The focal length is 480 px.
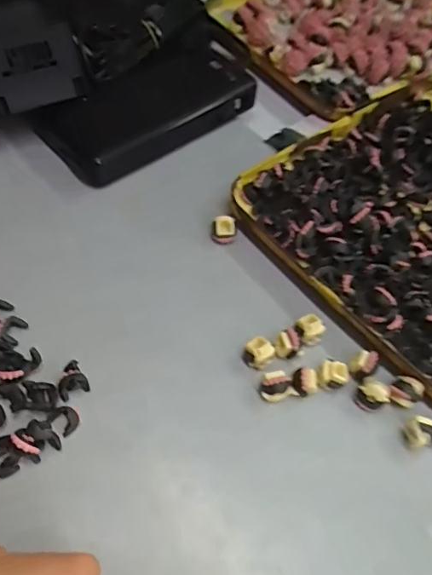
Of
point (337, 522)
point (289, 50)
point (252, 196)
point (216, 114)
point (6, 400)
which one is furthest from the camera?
point (289, 50)

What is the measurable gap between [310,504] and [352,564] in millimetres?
31

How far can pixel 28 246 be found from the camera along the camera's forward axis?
1.038ft

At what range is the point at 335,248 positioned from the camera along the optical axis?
0.30 meters

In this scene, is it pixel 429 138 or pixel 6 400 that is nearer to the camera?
pixel 6 400

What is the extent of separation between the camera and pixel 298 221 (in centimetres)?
30.2

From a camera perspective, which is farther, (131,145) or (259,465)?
(131,145)

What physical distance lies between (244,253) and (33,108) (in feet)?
0.58

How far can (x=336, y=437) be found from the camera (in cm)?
24.5

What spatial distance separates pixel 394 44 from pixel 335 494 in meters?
0.40

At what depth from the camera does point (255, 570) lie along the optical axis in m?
0.21

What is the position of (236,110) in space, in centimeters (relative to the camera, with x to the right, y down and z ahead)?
(1.7, -13.9, 39.1)

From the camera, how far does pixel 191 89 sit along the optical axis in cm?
42.7

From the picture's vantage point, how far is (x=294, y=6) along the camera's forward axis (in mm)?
487

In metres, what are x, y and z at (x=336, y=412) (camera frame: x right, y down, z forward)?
(0.066, 0.068, 0.253)

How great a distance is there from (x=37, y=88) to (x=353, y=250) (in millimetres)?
233

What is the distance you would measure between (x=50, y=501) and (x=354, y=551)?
14.6cm

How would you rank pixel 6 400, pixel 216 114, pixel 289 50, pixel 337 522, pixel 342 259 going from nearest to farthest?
pixel 337 522
pixel 6 400
pixel 342 259
pixel 216 114
pixel 289 50

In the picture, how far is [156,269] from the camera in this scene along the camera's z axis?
0.31 meters

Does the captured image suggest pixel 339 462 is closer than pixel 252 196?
Yes

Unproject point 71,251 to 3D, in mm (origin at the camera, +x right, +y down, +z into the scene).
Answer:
(-94, -22, 314)

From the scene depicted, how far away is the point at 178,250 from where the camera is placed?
31.5 cm
